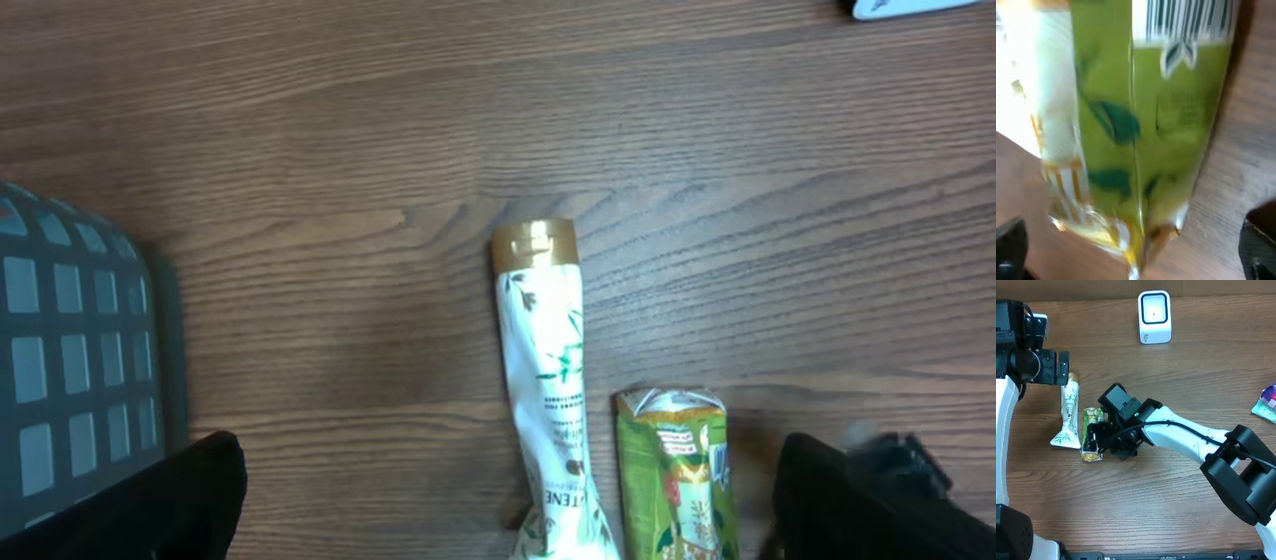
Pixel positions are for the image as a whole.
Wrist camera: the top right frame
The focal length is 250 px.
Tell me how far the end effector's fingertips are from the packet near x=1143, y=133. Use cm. 4.7
